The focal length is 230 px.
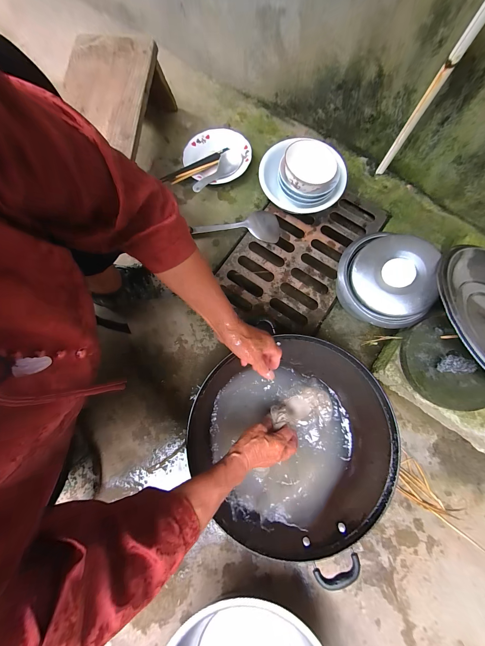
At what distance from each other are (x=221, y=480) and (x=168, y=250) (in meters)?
0.337

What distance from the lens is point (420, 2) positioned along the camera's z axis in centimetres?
39.8

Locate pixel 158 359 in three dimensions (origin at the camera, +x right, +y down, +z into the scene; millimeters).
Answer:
(-209, 90, 565)

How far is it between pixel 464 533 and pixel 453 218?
2.410 feet

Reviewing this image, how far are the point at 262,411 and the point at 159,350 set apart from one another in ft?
0.952

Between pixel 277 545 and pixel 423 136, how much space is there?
91.4 centimetres

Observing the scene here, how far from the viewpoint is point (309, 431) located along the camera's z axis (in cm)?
50.4

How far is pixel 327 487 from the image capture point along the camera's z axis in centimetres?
46.5

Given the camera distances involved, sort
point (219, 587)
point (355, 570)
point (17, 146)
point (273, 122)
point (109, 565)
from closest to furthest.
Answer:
point (17, 146) < point (109, 565) < point (355, 570) < point (219, 587) < point (273, 122)

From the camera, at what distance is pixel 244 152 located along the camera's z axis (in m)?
0.643

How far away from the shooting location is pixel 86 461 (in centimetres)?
48.5

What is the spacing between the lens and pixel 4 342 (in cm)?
18.9

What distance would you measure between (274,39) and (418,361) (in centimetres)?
83.9

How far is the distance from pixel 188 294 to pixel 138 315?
12.36 inches

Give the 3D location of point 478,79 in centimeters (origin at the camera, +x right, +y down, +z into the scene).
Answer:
(43.3, -44.8, 41.7)

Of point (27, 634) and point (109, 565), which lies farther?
point (109, 565)

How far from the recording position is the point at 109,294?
1.747 ft

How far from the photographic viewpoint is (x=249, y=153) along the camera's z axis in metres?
0.643

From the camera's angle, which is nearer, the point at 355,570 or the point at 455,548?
the point at 355,570

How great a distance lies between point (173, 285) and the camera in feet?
1.075

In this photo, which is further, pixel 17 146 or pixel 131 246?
pixel 131 246

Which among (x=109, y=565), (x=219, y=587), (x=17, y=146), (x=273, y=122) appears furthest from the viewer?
(x=273, y=122)

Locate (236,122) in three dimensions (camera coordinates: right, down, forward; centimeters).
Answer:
(-2.0, -61.6, 69.7)
